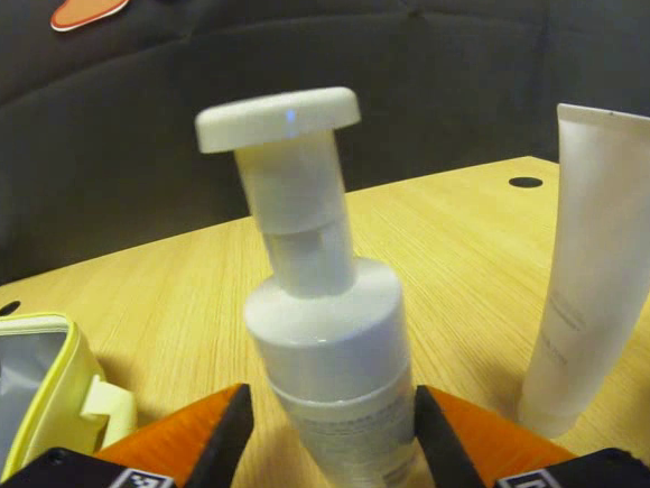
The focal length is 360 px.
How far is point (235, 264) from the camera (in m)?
0.404
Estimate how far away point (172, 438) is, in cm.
9.4
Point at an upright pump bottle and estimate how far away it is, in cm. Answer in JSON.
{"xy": [332, 330], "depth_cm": 8.9}
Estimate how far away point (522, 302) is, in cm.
28.0
